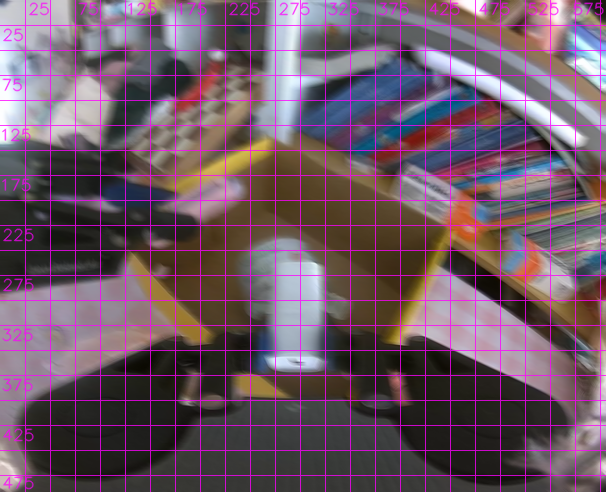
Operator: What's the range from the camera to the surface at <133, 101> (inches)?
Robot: 17.0
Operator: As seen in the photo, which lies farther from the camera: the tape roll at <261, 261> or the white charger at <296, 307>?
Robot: tape roll
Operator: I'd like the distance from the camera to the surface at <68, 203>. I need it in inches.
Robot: 3.9
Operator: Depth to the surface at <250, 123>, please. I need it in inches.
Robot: 20.4
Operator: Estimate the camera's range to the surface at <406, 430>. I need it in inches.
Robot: 1.8
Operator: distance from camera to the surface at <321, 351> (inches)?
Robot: 4.5
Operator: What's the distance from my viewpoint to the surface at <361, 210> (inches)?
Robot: 12.0
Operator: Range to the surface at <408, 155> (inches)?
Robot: 15.4
